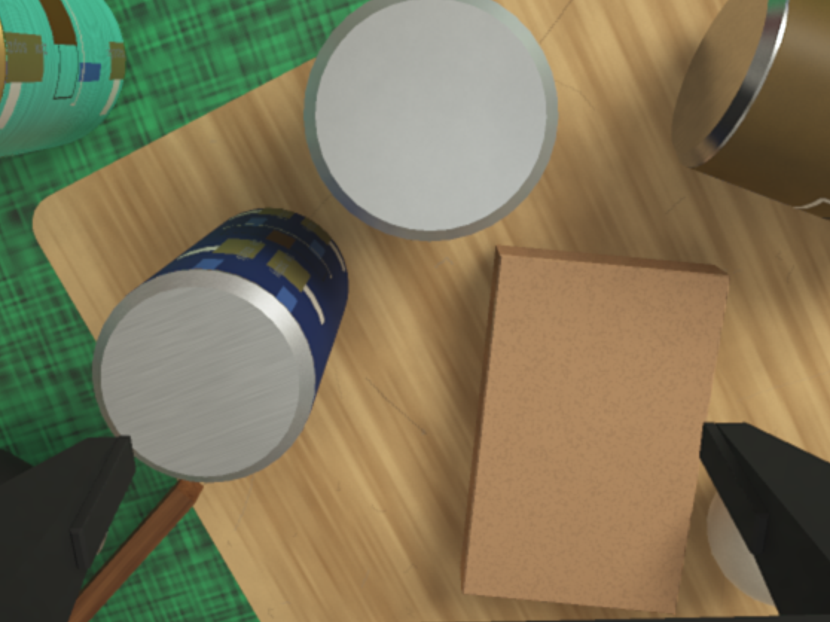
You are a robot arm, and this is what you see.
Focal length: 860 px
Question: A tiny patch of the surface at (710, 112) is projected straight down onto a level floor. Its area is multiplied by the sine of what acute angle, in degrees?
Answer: 0

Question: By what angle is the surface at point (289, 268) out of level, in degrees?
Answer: 90

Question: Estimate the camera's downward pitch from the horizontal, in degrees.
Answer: 74

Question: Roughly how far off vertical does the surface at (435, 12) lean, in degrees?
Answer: 90

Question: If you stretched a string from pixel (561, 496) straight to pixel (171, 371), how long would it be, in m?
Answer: 0.188

